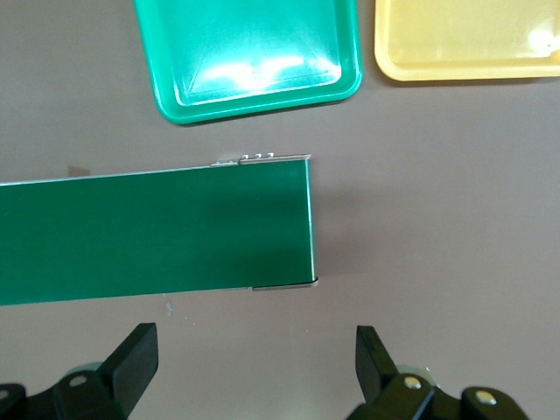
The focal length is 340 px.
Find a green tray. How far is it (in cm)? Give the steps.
Location: (224, 57)
Edges: (147, 62), (360, 62)
Size in the image = 360 - 147 = 213 px
Real size ≈ 25.2 cm
Depth = focal length * real size / size in the image = 340 * 25.2 / 213 = 40.2 cm
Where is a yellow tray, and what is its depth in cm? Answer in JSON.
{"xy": [434, 39], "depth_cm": 41.5}
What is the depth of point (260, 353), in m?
0.517
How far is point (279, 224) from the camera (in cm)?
39.9
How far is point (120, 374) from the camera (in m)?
0.116
